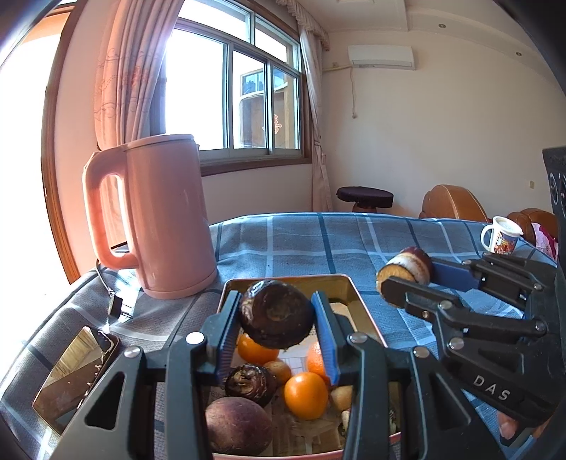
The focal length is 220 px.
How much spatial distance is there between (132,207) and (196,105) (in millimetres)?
1185

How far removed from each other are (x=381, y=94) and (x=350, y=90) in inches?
14.84

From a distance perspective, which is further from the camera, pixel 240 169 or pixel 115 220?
pixel 240 169

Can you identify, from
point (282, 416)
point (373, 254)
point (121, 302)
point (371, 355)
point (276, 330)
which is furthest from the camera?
point (373, 254)

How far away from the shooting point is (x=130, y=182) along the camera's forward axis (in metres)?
0.22

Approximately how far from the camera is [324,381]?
0.15 m

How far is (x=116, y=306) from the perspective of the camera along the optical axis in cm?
21.5

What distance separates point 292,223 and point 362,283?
0.18 metres

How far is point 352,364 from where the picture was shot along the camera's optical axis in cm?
6.7

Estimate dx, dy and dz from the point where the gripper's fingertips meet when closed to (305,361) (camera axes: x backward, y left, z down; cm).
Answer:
(-5.9, -2.8, 8.3)

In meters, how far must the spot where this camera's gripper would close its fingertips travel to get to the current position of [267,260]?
0.24

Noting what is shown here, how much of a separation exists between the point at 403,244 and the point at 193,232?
390mm

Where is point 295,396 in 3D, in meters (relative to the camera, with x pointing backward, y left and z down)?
(-0.128, -0.014, 0.113)

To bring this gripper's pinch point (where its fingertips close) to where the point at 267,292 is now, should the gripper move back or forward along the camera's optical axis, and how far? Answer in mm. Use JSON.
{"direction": "back", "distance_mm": 25}

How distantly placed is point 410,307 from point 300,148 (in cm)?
234.0

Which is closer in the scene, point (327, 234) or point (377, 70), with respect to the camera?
point (327, 234)

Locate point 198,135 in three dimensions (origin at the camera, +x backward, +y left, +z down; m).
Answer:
(-1.156, 0.482, -0.655)

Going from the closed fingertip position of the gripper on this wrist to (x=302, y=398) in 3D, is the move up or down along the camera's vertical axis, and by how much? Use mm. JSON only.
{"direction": "down", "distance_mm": 78}

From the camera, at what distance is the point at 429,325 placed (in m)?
0.21

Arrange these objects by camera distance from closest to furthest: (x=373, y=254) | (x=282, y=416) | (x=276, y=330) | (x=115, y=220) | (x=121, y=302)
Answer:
(x=276, y=330), (x=282, y=416), (x=121, y=302), (x=373, y=254), (x=115, y=220)

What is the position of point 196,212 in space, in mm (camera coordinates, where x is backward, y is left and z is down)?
(-297, 117, -44)

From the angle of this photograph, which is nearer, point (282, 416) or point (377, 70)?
point (282, 416)

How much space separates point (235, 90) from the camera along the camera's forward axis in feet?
4.25

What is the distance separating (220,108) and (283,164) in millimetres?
789

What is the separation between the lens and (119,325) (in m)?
0.21

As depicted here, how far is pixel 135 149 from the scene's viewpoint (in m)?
0.21

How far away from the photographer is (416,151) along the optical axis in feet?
6.21
